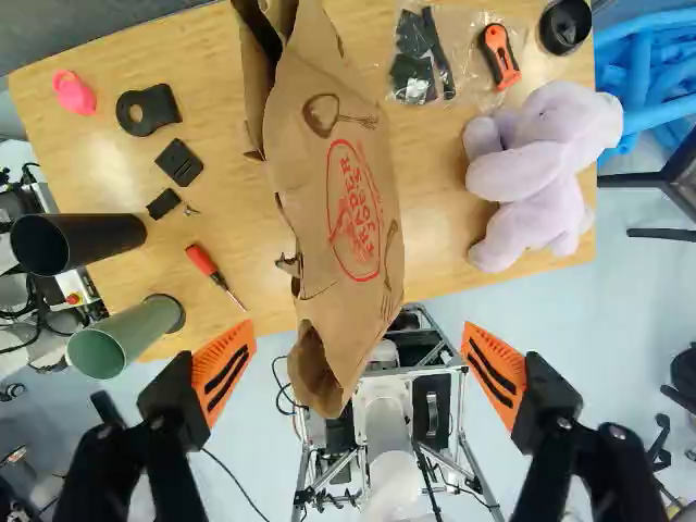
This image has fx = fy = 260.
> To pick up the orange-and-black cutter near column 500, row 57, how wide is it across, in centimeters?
4.5 cm
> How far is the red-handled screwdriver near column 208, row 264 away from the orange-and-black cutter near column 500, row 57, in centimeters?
66.0 cm
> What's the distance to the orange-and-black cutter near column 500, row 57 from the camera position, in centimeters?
44.6 cm
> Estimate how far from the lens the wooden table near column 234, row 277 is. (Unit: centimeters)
54.2 cm
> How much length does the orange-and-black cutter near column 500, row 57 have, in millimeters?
105 mm
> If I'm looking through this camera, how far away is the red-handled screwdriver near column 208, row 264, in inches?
20.1 in
